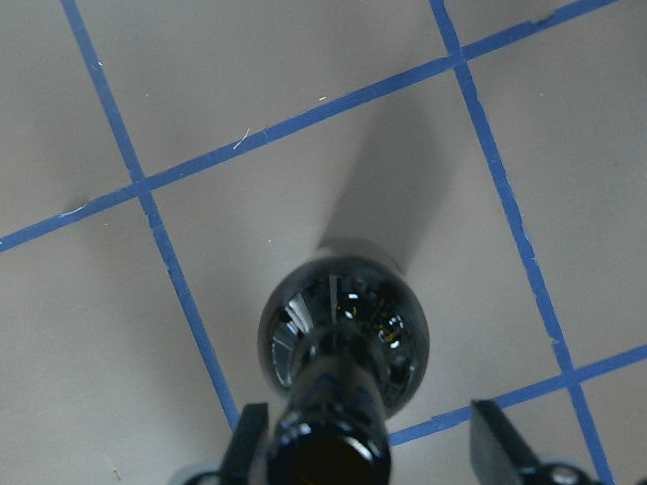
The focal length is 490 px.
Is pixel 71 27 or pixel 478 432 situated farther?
pixel 71 27

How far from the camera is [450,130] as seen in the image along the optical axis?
1.116ft

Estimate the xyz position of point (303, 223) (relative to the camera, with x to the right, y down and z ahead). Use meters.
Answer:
(-0.014, -0.014, 0.354)

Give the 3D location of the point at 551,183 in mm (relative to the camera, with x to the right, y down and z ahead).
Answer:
(158, -41, 338)

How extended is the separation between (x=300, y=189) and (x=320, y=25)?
114 mm

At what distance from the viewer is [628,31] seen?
32.5cm

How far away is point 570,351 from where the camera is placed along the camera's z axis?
1.137 feet

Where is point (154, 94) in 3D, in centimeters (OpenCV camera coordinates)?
(-12.1, -10.6, 35.5)

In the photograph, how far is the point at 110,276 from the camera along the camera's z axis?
0.37 m

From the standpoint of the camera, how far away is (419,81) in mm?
339

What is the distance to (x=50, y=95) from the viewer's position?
0.36 meters

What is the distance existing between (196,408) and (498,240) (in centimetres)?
25.4

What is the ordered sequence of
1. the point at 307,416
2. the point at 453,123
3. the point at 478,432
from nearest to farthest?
the point at 307,416
the point at 478,432
the point at 453,123

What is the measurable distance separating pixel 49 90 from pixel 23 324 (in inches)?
6.95

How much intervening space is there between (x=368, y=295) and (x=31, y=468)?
1.147 feet

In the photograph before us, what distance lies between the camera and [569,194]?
33.7 centimetres

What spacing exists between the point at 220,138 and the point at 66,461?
27.7 cm

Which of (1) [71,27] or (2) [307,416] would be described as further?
(1) [71,27]

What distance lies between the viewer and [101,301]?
0.37 m

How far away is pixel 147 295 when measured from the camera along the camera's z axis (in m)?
0.37

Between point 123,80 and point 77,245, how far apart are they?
4.95 inches

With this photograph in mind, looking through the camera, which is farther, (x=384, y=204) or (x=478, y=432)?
(x=384, y=204)

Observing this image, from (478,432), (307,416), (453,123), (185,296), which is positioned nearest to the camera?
(307,416)
